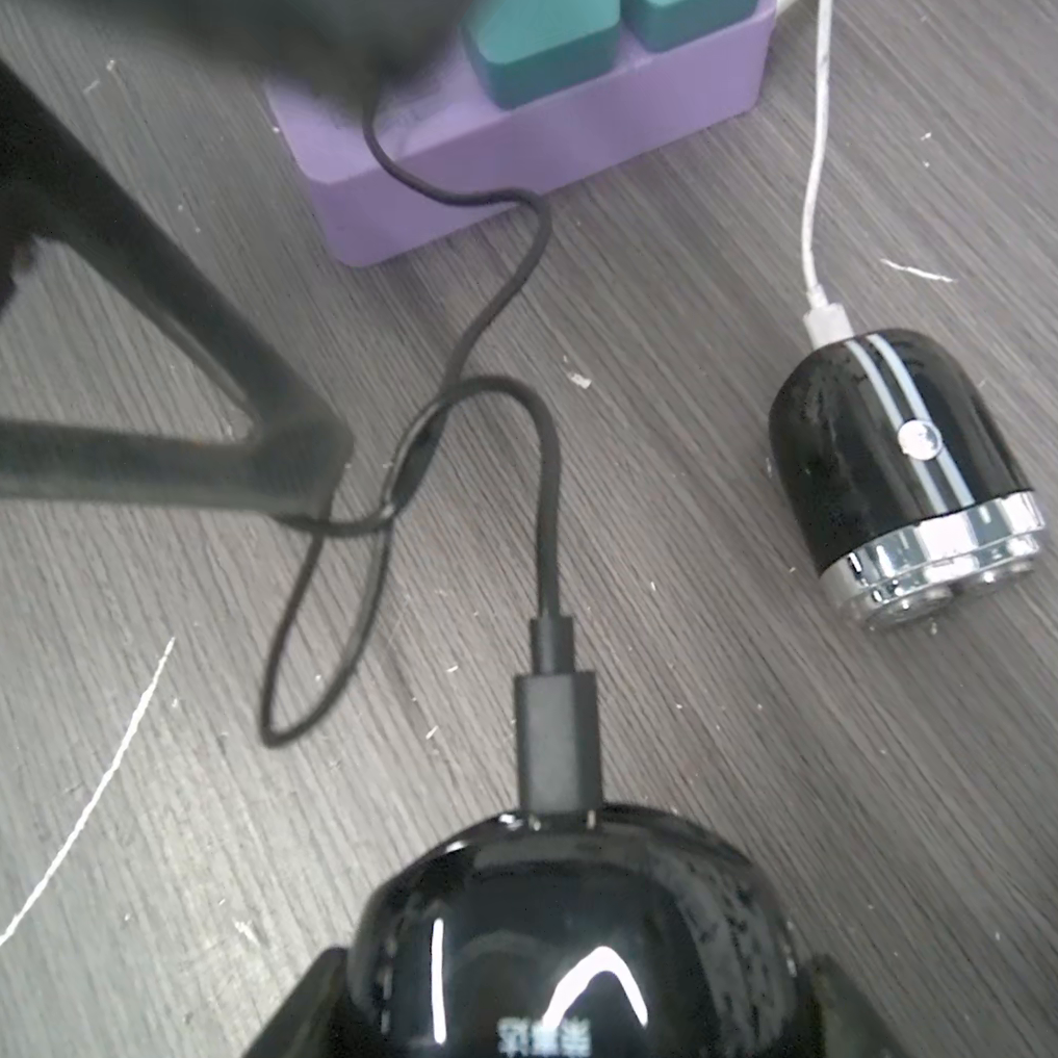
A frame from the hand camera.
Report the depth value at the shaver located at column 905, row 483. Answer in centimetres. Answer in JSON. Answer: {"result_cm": 16.5}
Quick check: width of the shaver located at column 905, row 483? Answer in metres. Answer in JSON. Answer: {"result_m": 0.053}
